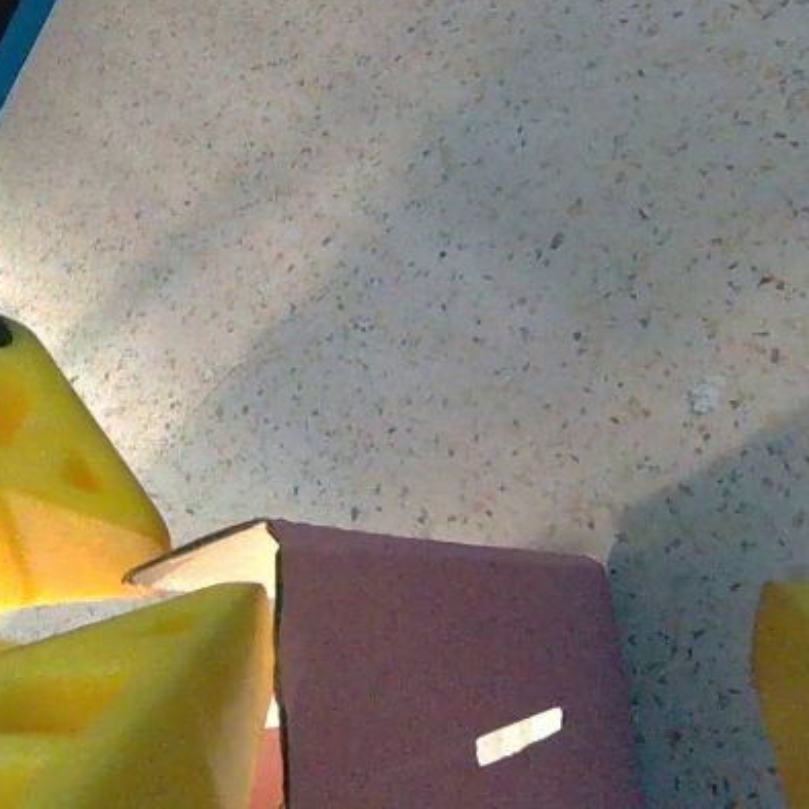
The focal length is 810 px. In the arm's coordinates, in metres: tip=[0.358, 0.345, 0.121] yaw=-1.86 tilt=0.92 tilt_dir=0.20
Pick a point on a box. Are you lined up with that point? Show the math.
Box: at (448, 674)
Where the gripper would land if lowered straight down: (763, 603)
Error right in the picture ~ -0.027 m
Error up in the picture ~ -0.009 m
Picture right, in the arm's axes = (cos(yaw), sin(yaw)) = (cos(-1.86), sin(-1.86)) = (-0.285, -0.958)
Picture up, in the arm's axes = (-sin(yaw), cos(yaw)) = (0.958, -0.285)
Move = error right * picture right + error up * picture up = -0.027 * (-0.285, -0.958) + (-0.009) * (0.958, -0.285) = (-0.001, 0.028) m
Goal = tip + move = (0.358, 0.345) + (-0.001, 0.028) = (0.357, 0.373) m
Distance to move = sqrt((-0.001)**2 + 0.028**2) = 0.028 m
Lined up (within 0.02 m)? 0.028 >= 0.02, so no
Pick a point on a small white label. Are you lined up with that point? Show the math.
Small white label: at (534, 727)
Where the gripper would land if lowered straight down: (763, 603)
Error right in the picture ~ -0.028 m
Error up in the picture ~ -0.021 m
Picture right, in the arm's axes = (cos(yaw), sin(yaw)) = (cos(-1.86), sin(-1.86)) = (-0.285, -0.958)
Picture up, in the arm's axes = (-sin(yaw), cos(yaw)) = (0.958, -0.285)
Move = error right * picture right + error up * picture up = -0.028 * (-0.285, -0.958) + (-0.021) * (0.958, -0.285) = (-0.012, 0.033) m
Goal = tip + move = (0.358, 0.345) + (-0.012, 0.033) = (0.346, 0.378) m
Distance to move = sqrt((-0.012)**2 + 0.033**2) = 0.035 m
Lined up (within 0.02 m)? 0.035 >= 0.02, so no
